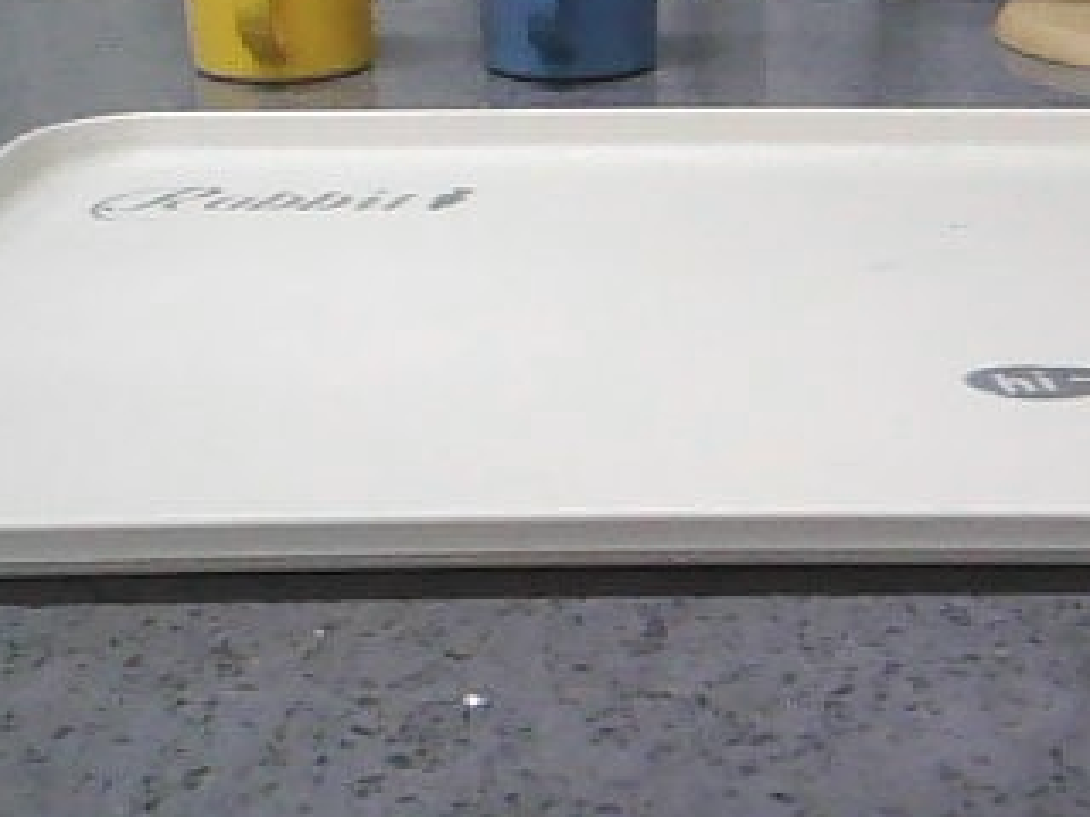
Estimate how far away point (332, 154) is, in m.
0.50
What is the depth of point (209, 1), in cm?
60.1
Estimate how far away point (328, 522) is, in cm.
26.4
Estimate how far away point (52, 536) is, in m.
0.26
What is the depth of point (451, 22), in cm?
78.3
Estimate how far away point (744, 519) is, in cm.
26.6
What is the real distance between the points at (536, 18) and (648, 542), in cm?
36.0
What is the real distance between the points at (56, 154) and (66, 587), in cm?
25.5
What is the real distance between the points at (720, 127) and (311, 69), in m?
0.18
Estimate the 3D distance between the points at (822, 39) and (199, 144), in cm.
35.9
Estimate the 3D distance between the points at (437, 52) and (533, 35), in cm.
20.8
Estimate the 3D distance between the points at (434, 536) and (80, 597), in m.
0.06
